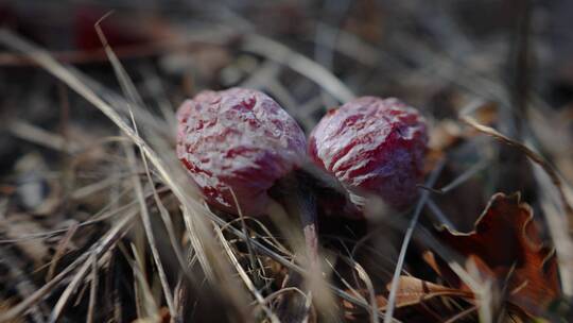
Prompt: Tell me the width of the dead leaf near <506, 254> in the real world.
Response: 1.5 cm

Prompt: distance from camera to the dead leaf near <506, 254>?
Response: 8.5 cm

